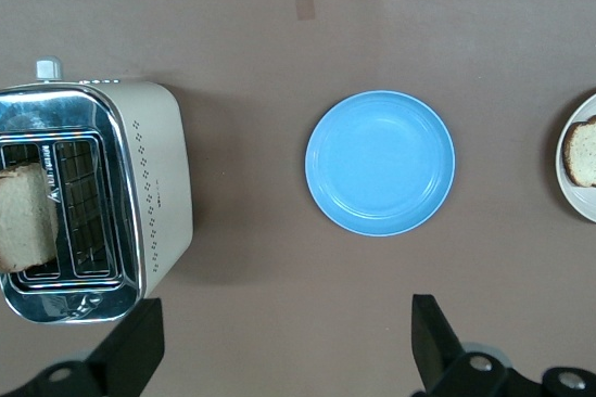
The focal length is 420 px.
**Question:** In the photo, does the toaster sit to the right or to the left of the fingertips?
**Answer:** Left.

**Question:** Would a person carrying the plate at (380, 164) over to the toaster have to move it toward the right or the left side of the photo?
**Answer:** Left.

